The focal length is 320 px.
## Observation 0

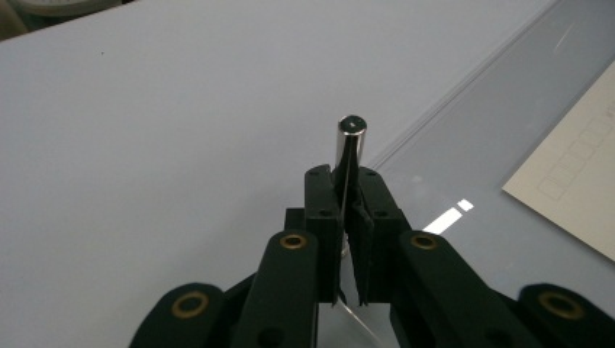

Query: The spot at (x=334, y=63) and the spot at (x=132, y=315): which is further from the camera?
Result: spot at (x=334, y=63)
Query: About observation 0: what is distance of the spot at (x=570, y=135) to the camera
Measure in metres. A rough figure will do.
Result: 0.15
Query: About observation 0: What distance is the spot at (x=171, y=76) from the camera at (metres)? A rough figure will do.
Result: 0.19
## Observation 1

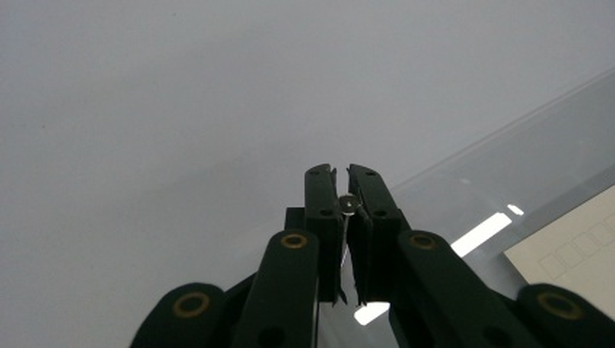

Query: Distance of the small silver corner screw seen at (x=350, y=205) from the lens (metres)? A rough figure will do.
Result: 0.09
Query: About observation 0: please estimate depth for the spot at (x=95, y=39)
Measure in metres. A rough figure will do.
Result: 0.22
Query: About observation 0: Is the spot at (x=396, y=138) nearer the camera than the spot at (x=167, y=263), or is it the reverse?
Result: spot at (x=167, y=263)
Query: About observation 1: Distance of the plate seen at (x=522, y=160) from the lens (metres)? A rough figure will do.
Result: 0.16
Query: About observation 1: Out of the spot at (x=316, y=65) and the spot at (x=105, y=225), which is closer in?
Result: spot at (x=105, y=225)
